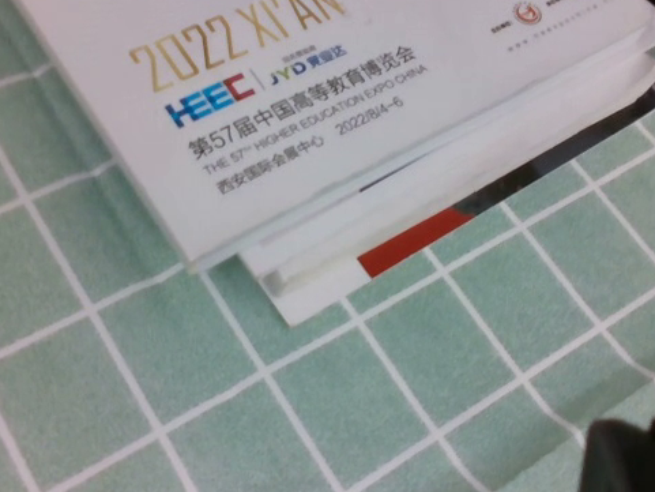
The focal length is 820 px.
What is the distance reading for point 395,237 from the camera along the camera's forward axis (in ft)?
1.008

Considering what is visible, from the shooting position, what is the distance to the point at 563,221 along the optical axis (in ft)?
1.067

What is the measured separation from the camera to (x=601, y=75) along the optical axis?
331mm

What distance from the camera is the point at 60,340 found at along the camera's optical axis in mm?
269

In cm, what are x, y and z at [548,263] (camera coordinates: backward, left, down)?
(-31.6, -8.4, 0.7)

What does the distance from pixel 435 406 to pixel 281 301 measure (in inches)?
2.52

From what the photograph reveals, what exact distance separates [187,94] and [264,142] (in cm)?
3.1

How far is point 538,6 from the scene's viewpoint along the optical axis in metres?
0.327

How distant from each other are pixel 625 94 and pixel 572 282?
9.0 cm

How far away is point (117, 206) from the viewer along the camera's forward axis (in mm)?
293

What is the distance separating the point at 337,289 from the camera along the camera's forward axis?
29.4 centimetres

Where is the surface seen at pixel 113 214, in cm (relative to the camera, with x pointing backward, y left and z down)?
(-29.1, 7.6, -1.1)

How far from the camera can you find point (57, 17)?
284 millimetres

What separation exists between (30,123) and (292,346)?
0.127m

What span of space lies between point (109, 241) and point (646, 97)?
0.234 m

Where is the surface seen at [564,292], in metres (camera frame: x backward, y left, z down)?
(-0.312, -0.089, 0.017)

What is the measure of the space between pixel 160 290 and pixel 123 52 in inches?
3.26

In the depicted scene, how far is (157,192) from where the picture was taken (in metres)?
0.261
